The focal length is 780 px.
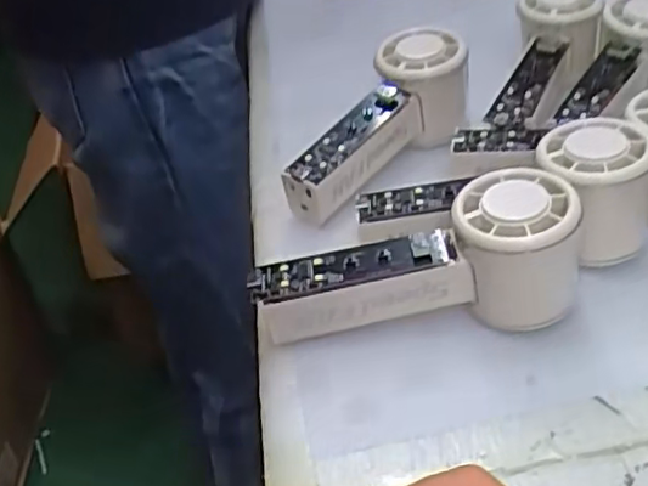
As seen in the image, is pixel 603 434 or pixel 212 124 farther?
pixel 212 124

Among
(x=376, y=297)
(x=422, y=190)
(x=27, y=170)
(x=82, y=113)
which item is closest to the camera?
(x=376, y=297)

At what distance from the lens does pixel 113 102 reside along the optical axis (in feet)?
2.035

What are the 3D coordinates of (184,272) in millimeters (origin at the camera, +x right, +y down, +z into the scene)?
(-127, 27, 716)

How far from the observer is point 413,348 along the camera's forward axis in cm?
36.7

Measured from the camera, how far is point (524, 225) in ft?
1.116

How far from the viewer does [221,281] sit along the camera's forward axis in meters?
0.692

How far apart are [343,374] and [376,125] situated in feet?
0.553

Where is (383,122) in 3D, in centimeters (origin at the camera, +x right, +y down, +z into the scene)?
(3.6, -7.4, 47.2)

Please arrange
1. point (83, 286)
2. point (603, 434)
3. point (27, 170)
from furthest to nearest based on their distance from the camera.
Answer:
point (83, 286) > point (27, 170) > point (603, 434)

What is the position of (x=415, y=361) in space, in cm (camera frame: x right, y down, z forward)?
(4.3, 5.5, 36.2)

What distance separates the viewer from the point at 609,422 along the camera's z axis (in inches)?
12.79

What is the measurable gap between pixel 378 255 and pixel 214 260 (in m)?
0.339

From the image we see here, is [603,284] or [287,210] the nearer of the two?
[603,284]

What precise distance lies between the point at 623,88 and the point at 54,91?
43.6cm

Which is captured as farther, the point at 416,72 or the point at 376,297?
the point at 416,72

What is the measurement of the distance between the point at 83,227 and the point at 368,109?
29.66 inches

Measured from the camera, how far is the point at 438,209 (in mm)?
397

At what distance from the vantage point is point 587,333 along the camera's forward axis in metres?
0.360

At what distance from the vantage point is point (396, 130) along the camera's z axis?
474mm

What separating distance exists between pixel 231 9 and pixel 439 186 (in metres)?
0.338

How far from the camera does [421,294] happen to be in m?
0.365

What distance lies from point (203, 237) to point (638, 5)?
38.3 cm
